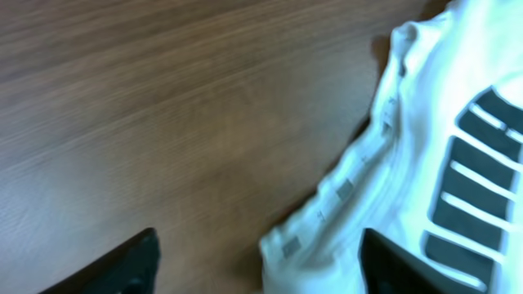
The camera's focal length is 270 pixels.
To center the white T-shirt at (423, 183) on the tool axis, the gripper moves 133 mm right and 49 mm down.
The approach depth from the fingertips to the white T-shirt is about 111 mm.
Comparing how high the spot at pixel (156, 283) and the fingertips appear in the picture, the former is lower.
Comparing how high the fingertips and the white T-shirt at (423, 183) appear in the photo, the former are lower.
